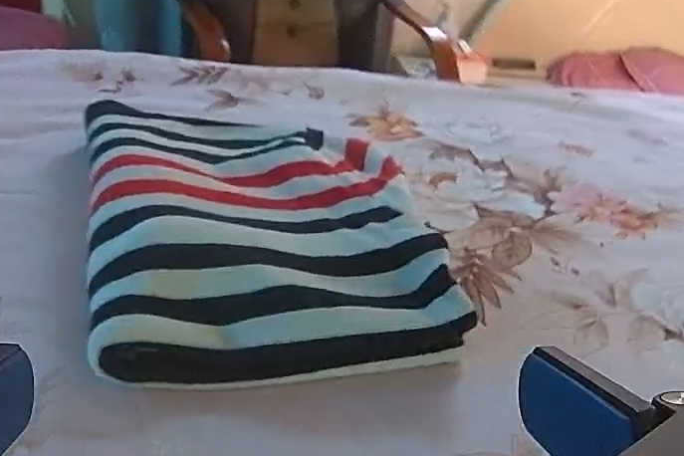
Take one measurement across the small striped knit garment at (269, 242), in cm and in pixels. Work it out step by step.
Physical size ≈ 21.6 cm
Endpoints: (88, 245), (446, 241)
Size in the image = √((446 − 88)² + (245 − 241)²) = 358 px
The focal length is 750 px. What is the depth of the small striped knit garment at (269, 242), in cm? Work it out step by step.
Distance from the camera = focal length × physical size ÷ size in the image = 750 × 21.6 ÷ 358 = 45.3 cm
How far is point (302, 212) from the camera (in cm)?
48.9
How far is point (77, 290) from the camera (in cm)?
45.3
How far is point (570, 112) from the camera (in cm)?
79.3
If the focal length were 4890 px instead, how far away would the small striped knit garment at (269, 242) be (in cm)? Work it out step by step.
Distance from the camera = focal length × physical size ÷ size in the image = 4890 × 21.6 ÷ 358 = 295.0 cm
